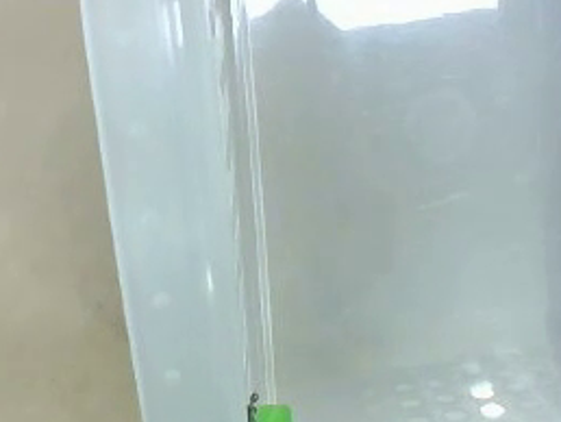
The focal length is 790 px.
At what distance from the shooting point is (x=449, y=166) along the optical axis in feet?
0.566

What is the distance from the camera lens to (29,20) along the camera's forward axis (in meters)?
0.163

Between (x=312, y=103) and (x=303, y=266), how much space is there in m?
0.037

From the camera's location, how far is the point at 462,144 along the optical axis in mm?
171

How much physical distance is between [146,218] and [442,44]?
0.100 meters

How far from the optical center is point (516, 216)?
0.178 metres

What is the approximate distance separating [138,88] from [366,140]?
0.308ft

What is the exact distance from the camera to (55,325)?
18.6cm

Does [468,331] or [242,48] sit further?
[468,331]

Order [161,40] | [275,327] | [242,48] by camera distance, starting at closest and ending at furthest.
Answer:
[161,40] < [242,48] < [275,327]

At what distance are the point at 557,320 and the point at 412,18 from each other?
0.272 ft

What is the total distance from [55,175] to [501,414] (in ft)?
0.414

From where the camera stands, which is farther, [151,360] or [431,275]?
[431,275]

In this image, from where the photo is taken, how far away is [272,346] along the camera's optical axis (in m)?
0.181

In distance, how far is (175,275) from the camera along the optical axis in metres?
0.089

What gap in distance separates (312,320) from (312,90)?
0.053 metres

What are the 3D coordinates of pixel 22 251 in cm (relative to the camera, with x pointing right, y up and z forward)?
(-6.1, -1.0, 18.0)

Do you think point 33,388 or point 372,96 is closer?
point 372,96

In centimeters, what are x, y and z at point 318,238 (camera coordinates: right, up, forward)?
(0.8, -0.6, 17.5)

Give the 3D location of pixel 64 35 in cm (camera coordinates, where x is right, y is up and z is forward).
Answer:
(-4.7, 3.8, 16.5)

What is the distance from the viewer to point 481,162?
0.567 feet

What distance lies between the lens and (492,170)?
0.570 ft

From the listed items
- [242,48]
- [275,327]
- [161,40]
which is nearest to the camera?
[161,40]
